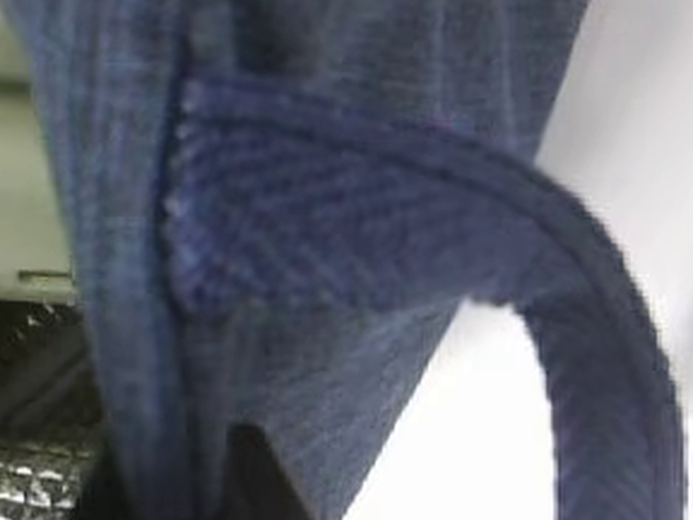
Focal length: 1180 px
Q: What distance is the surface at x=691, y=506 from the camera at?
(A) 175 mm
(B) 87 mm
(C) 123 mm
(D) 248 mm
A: D
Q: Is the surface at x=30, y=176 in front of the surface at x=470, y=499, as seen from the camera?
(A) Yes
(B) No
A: A
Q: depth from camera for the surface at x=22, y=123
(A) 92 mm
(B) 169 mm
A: B
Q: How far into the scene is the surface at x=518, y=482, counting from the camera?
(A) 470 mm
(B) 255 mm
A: B
